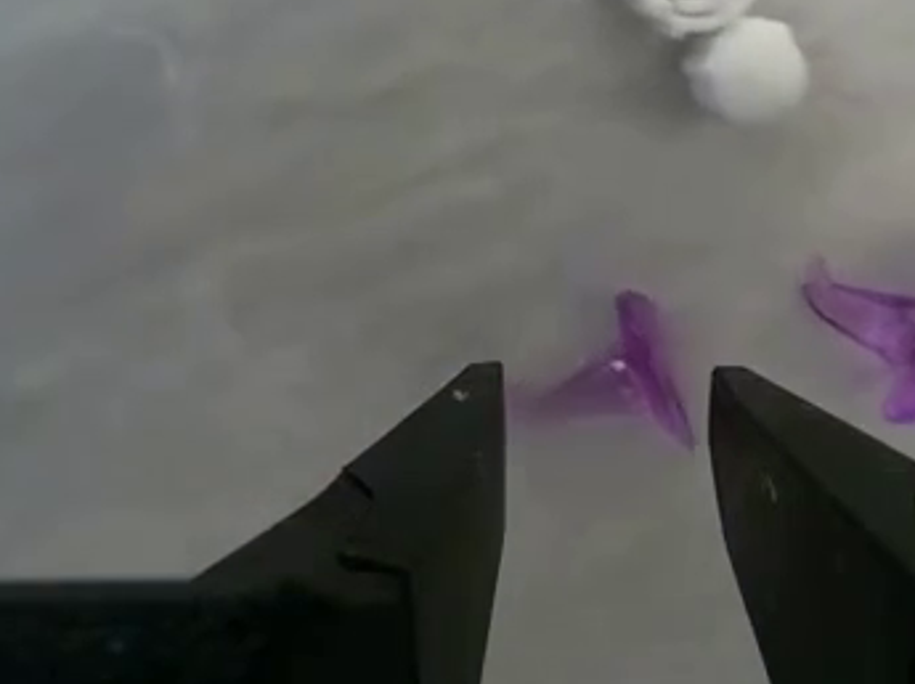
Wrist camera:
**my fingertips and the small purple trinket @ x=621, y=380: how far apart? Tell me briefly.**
The gap between the jaw tips and the small purple trinket @ x=621, y=380 is about 8 millimeters.

